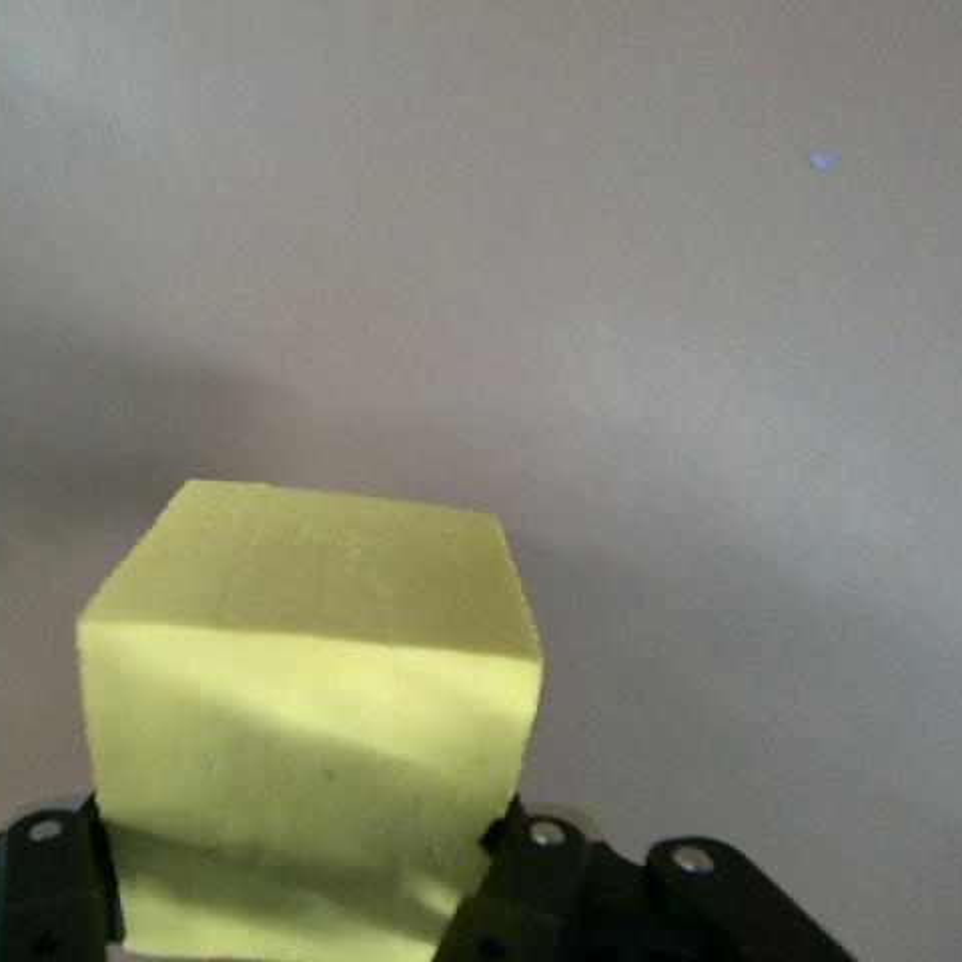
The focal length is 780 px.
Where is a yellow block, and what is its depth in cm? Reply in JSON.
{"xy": [313, 662], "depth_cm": 10.4}
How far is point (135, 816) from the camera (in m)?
0.113
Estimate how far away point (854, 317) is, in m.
0.260
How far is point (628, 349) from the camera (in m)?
0.260
